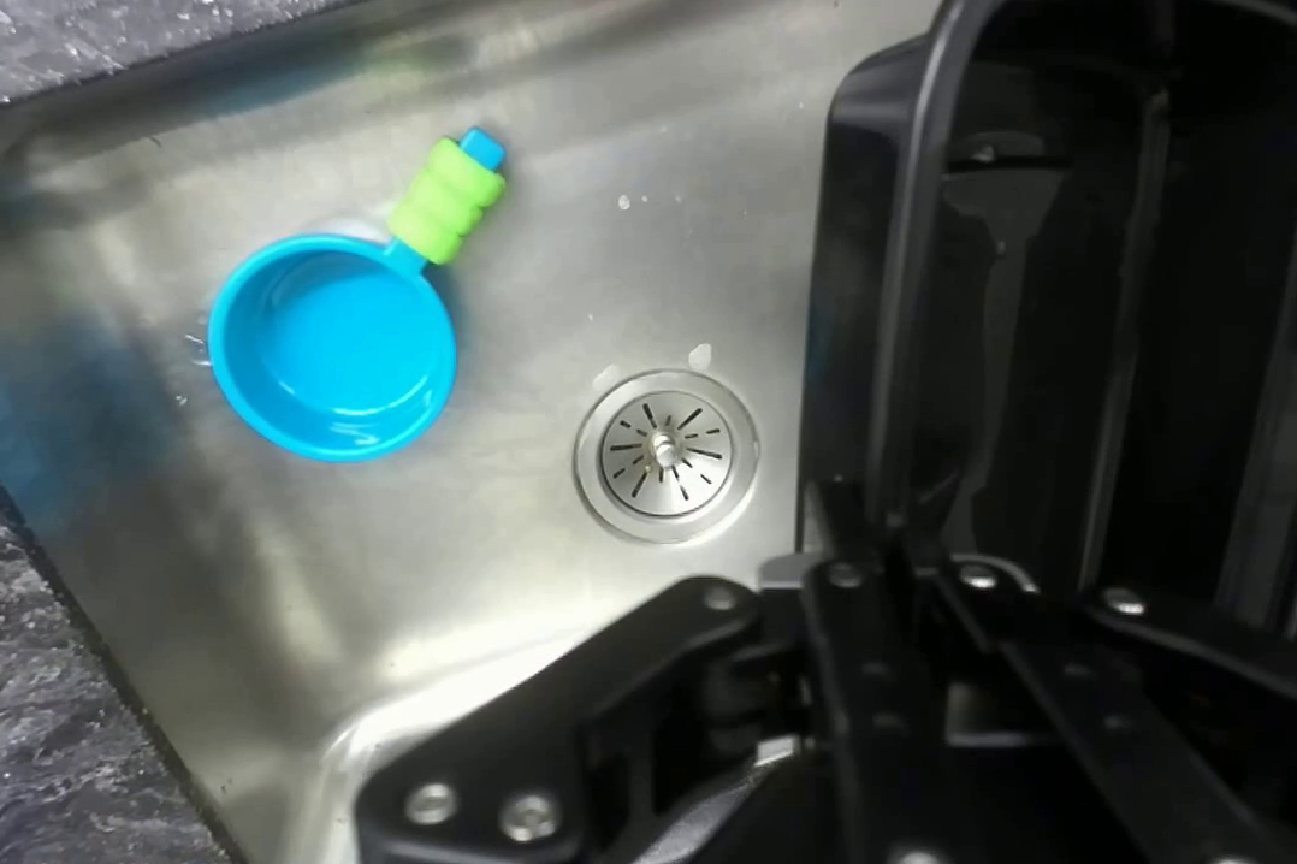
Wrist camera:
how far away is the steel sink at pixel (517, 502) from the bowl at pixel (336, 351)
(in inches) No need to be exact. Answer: I'd say 5in.
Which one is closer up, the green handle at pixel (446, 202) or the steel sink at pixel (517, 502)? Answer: I'd say the green handle.
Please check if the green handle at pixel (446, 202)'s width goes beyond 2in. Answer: no
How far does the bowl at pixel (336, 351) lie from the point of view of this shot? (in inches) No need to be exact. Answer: Depth: 19in.
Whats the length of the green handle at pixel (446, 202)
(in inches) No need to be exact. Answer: Approximately 2in.
